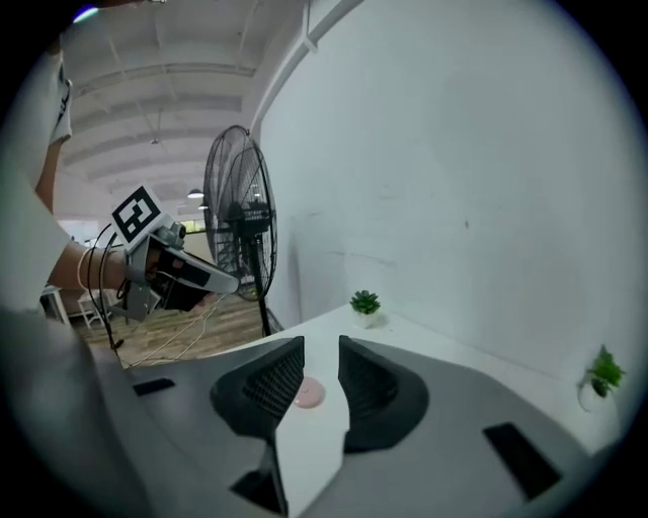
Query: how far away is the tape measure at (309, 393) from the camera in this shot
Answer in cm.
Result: 19.4
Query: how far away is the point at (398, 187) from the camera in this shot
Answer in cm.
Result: 33.2
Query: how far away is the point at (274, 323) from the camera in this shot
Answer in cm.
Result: 139.8
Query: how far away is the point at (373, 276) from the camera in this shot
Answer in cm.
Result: 44.1
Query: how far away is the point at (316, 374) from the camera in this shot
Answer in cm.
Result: 22.8
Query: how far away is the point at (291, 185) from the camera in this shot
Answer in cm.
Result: 77.6
